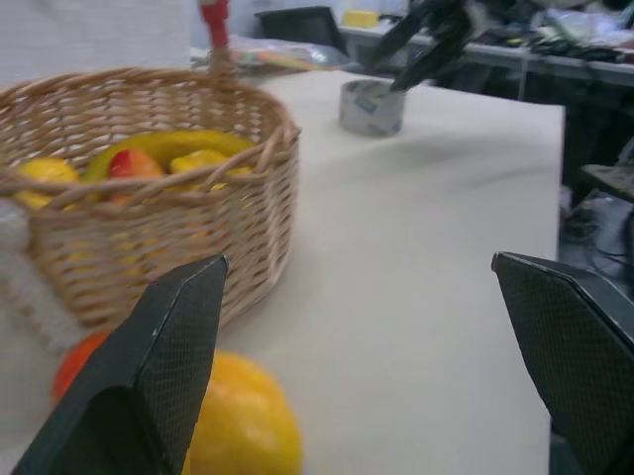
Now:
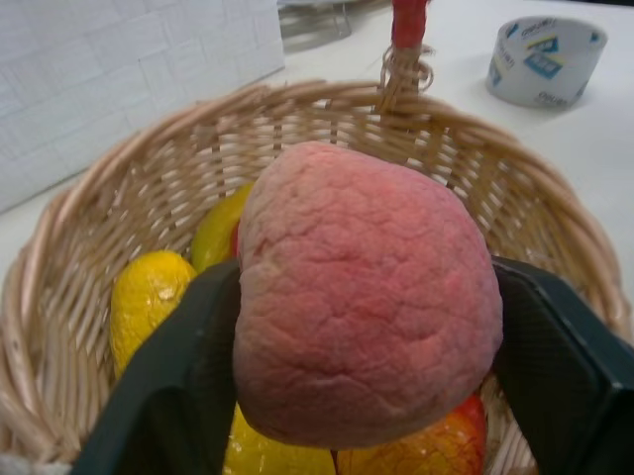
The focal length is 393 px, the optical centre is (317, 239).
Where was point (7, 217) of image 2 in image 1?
out of view
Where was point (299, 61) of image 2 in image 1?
hidden
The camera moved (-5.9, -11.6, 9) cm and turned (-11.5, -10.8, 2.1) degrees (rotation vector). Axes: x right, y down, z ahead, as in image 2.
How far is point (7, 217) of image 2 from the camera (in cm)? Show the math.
Match in image 1: out of view, so can't triangulate
Depth by eye ≈ 32.3 cm
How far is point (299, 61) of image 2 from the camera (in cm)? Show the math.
Match in image 1: hidden, so can't triangulate
Depth by eye ≈ 44.1 cm
